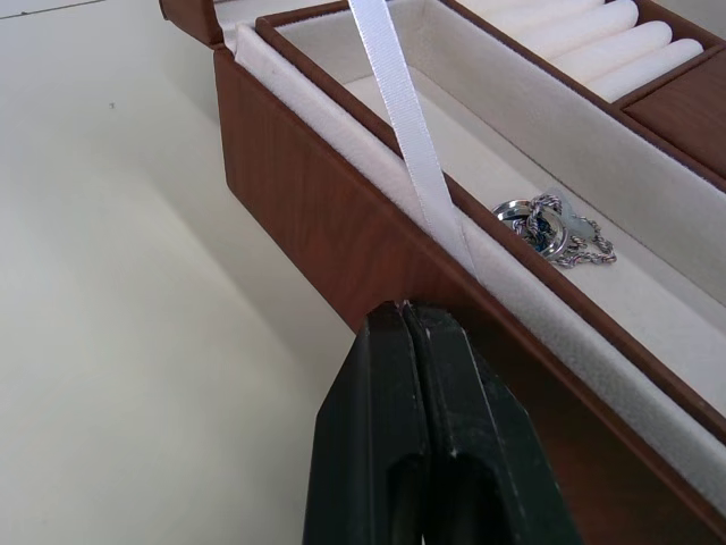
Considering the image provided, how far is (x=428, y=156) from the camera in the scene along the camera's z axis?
82 mm

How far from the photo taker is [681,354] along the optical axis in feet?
0.43

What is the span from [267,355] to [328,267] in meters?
0.03

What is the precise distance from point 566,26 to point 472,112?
42 millimetres

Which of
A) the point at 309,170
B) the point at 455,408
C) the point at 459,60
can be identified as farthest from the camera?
the point at 459,60

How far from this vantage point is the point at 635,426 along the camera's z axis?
0.250 feet

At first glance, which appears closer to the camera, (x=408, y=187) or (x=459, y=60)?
(x=408, y=187)

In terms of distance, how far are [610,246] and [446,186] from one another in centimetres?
9.0

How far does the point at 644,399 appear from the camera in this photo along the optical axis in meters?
0.07

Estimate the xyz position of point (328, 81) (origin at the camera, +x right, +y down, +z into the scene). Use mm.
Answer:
(-8, -44, 103)

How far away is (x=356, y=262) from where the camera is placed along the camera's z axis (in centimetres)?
11.2

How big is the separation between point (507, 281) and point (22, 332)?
0.400 ft

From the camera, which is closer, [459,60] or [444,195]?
[444,195]

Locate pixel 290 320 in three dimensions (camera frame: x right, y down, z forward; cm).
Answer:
(-2.1, 1.4, 13.2)

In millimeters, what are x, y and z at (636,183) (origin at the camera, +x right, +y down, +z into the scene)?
(84, -27, 136)

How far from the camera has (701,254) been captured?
0.448 ft

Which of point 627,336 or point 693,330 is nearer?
point 627,336

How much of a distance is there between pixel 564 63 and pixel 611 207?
50 mm

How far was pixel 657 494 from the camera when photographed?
2.91 inches

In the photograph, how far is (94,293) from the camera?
12.7 cm

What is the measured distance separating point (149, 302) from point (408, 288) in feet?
0.25

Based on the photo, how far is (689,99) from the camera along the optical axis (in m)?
0.14

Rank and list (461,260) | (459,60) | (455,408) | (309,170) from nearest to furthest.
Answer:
(455,408), (461,260), (309,170), (459,60)
